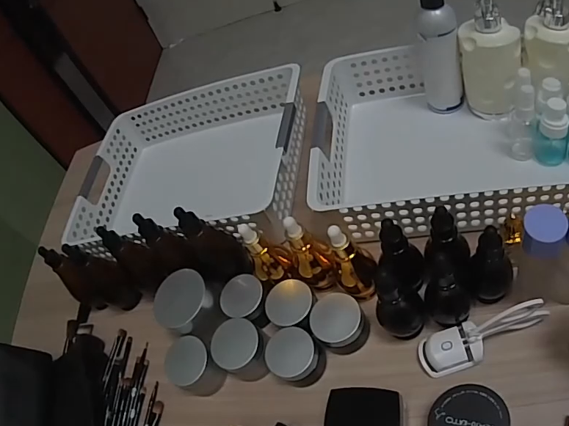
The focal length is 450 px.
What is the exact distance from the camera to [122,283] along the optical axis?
1.778ft

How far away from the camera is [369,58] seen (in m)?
0.567

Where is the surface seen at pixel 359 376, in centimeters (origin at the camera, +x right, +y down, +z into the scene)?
(6.8, 15.4, 40.3)

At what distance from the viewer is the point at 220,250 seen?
1.598ft

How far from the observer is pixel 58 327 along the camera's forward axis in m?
0.575

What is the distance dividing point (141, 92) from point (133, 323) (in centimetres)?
206.9

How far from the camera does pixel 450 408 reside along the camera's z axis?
1.082ft

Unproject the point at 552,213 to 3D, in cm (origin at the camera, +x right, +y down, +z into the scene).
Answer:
(19.3, -0.4, 28.9)

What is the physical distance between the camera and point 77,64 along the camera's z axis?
195.8cm

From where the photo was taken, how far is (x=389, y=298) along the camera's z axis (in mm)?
358

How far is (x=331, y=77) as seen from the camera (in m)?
0.563

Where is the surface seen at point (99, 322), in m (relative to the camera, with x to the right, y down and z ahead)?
(-0.263, 0.139, 0.580)

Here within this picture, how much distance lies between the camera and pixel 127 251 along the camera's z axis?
49.6 cm
